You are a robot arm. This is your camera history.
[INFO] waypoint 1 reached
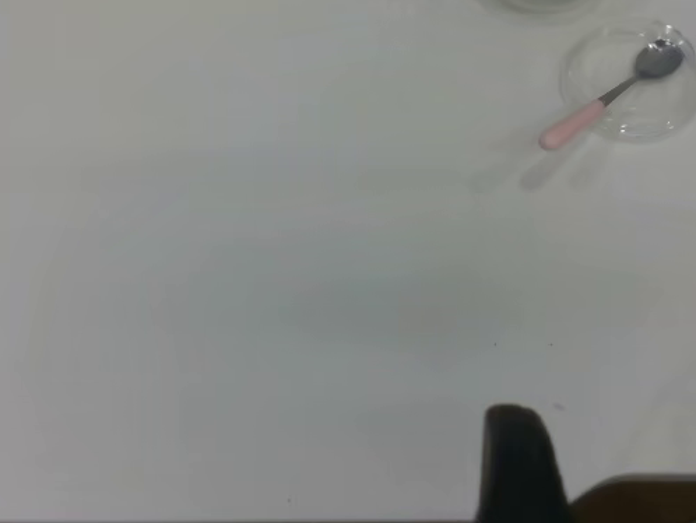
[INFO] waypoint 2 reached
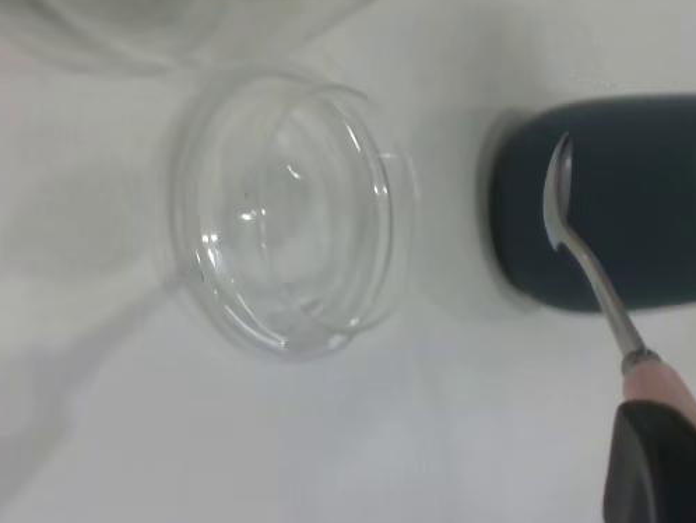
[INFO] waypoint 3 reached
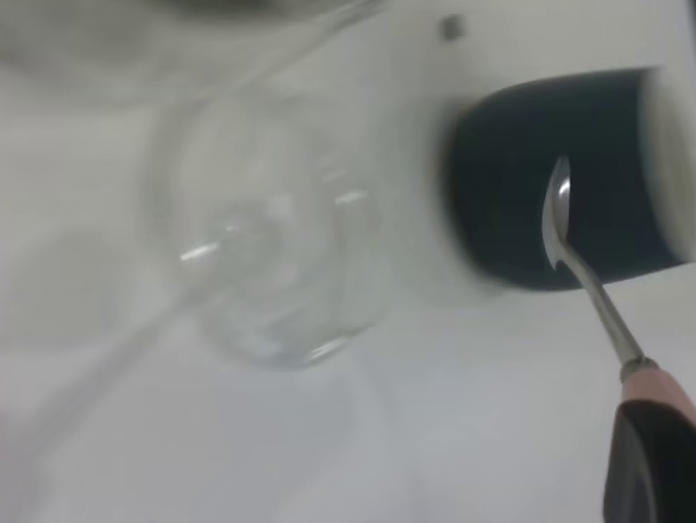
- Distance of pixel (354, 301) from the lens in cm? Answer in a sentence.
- The camera is 31.3 centimetres from pixel (354, 301).
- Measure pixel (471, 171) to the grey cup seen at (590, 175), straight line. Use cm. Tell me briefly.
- roughly 5.2 centimetres
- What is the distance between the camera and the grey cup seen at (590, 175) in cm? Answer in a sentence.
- It's about 32.7 centimetres away.
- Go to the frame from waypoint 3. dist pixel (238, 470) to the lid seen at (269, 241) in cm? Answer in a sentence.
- I get 7.3 centimetres.
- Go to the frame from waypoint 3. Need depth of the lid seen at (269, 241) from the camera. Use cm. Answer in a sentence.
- That's 27.8 centimetres.
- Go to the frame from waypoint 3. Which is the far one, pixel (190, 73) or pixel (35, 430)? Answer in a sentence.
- The farther one is pixel (190, 73).
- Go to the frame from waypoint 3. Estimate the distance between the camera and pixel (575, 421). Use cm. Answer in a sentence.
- It's roughly 46.6 centimetres from the lens.
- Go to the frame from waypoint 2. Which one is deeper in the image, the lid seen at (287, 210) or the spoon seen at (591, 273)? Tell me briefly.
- the spoon
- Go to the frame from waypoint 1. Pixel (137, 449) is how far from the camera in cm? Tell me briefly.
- About 47.8 centimetres.
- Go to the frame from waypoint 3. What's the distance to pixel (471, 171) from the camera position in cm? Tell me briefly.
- Estimated at 35.9 centimetres.
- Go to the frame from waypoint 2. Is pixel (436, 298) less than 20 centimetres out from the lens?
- No.
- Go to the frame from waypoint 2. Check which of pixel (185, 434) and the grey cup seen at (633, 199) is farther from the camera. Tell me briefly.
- Looks like the grey cup seen at (633, 199).
